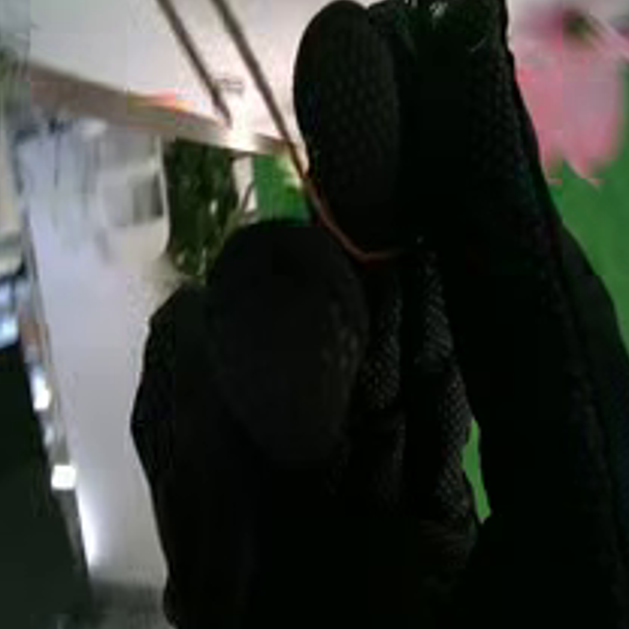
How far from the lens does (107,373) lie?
273.0cm

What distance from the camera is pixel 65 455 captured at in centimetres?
290.7

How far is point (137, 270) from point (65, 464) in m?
1.252

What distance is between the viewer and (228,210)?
2661 mm

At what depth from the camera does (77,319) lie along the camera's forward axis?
8.876ft

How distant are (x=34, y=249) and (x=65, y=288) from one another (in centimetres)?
30.2

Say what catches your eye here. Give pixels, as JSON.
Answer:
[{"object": "pink flower", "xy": [573, 83]}, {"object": "thin brownish stem", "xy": [267, 92]}]

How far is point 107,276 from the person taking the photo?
2.613m

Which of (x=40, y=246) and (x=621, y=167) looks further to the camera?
(x=40, y=246)

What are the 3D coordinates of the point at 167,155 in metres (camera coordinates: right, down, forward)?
(-1.081, -0.659, 2.548)

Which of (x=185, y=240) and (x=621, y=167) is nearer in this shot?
(x=621, y=167)

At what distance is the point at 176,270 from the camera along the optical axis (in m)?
2.687

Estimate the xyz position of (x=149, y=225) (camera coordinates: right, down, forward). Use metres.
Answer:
(-1.157, -0.352, 2.427)

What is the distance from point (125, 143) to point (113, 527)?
1839mm

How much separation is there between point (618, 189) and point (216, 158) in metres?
2.335

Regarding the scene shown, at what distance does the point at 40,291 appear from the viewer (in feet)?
9.004

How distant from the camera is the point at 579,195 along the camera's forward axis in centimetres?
106.6
